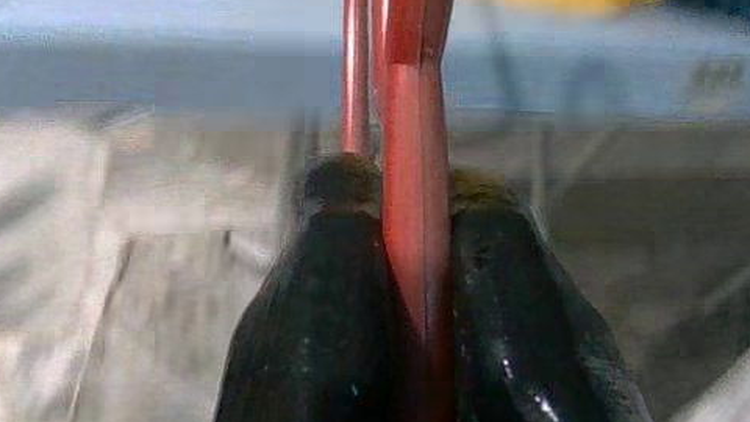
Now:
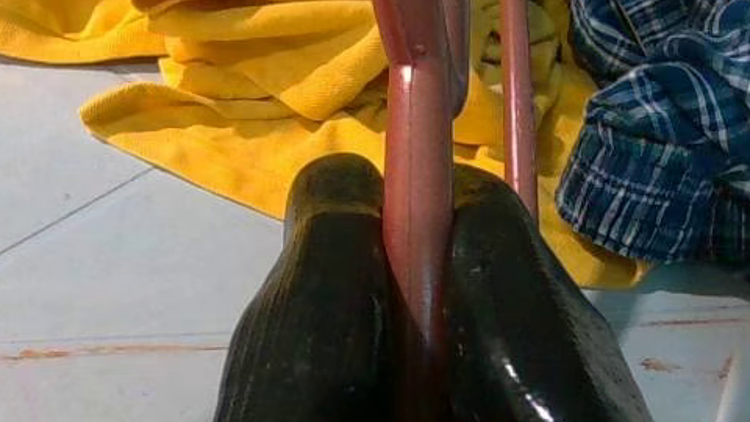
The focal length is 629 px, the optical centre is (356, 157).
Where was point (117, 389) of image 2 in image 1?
hidden
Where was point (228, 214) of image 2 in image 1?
out of view
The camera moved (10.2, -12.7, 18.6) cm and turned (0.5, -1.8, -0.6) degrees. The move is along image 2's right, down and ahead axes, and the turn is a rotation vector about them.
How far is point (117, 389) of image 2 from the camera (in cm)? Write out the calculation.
Match in image 1: hidden, so can't triangulate
Depth by eye ≈ 14.5 cm
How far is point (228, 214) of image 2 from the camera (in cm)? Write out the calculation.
Match in image 1: out of view, so can't triangulate
Depth by eye ≈ 20.2 cm
